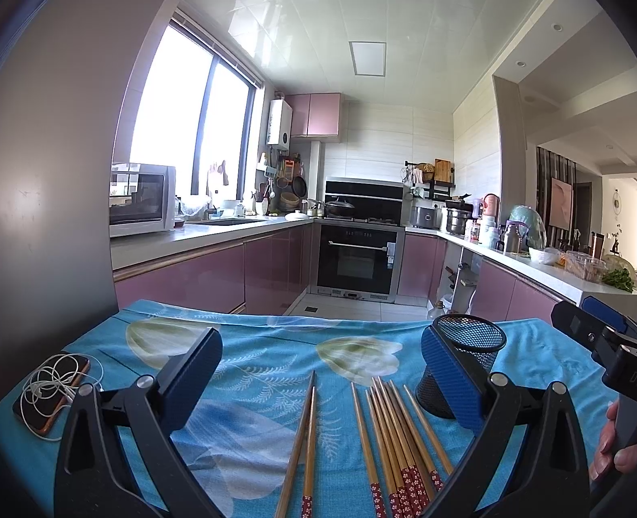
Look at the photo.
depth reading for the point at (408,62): 1.541 m
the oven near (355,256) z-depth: 2.438 m
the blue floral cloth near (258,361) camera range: 0.306 m
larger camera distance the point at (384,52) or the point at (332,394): The point at (384,52)
